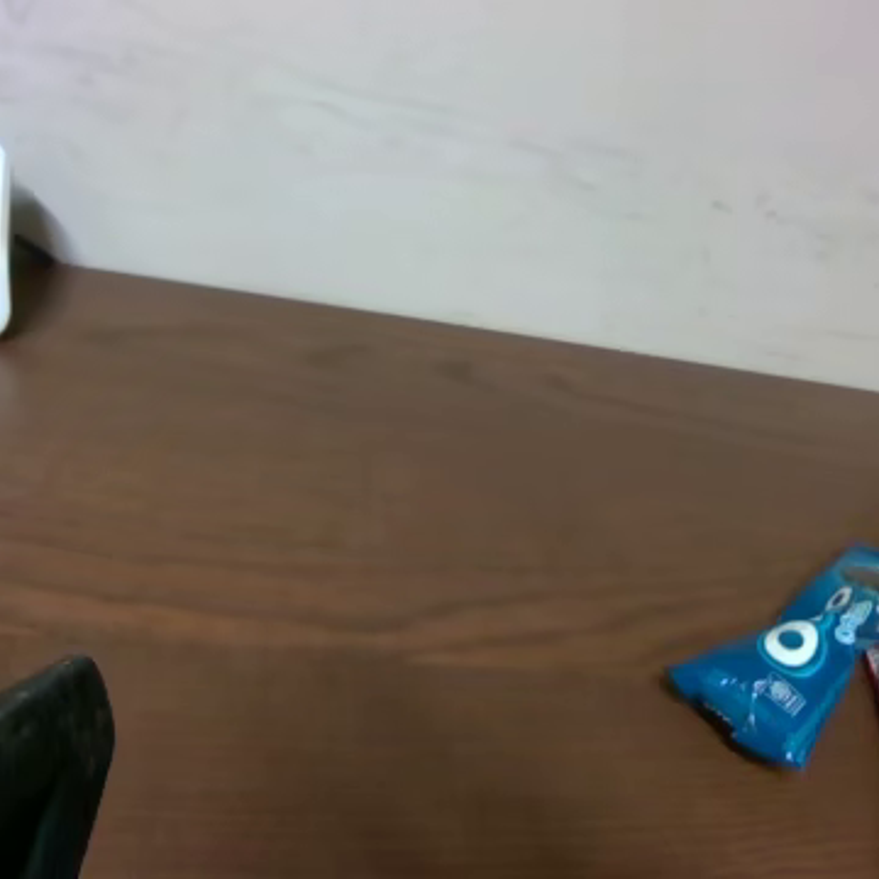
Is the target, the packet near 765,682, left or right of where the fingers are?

right

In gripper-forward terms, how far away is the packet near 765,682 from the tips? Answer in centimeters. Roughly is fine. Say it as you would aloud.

seventeen centimetres

